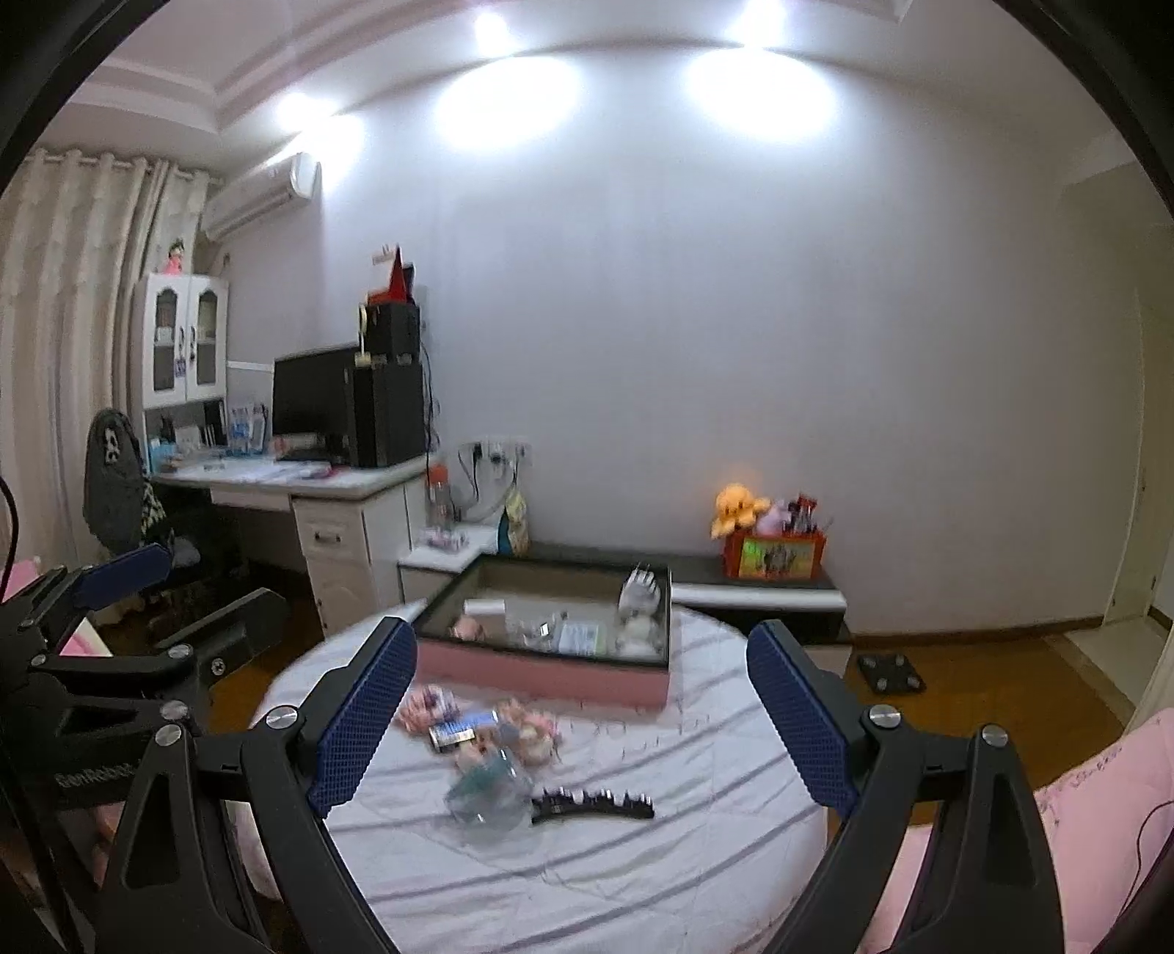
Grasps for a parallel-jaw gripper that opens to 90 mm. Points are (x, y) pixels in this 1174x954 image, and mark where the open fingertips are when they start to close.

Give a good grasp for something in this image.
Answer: [[476, 758], [510, 826]]

